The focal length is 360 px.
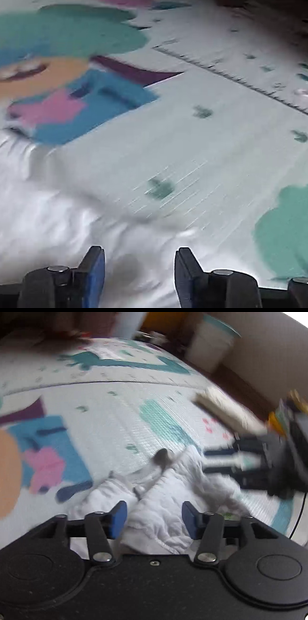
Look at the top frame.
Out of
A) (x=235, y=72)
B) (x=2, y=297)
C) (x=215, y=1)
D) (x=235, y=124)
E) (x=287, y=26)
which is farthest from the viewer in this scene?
(x=215, y=1)

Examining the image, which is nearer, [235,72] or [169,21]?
[235,72]

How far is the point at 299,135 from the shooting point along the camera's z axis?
38.4cm

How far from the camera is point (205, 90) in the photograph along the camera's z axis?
1.447 ft

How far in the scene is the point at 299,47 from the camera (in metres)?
0.691

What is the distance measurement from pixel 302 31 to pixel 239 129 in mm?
546

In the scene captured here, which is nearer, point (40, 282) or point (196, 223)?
point (40, 282)

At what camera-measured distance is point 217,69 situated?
507mm

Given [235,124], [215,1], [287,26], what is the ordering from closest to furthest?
[235,124]
[287,26]
[215,1]

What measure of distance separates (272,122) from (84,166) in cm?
22.2

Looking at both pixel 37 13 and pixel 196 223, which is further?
pixel 37 13

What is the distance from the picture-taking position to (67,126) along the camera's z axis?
0.336 meters

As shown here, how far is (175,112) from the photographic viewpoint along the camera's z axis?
0.384 meters

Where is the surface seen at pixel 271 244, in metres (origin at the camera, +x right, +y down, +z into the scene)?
(0.085, 0.064, 0.249)

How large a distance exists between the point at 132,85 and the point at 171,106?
0.061 metres

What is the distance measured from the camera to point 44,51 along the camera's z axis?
1.600ft

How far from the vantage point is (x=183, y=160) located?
31.7 centimetres

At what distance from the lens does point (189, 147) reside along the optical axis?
33.3 cm

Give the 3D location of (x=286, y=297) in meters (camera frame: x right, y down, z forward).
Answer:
(0.033, 0.036, 0.083)

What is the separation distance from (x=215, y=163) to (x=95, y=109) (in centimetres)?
13.5

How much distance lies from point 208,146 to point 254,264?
136 mm

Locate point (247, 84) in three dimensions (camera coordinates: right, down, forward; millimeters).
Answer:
(127, -94, 479)

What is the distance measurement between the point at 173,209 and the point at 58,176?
3.63 inches
